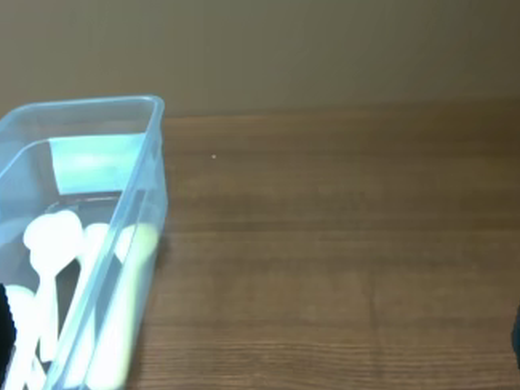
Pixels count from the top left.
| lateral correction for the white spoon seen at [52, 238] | left |
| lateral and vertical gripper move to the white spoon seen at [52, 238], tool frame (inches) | 6.5 left / 7.0 down |
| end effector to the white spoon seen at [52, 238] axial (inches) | 9.9 |
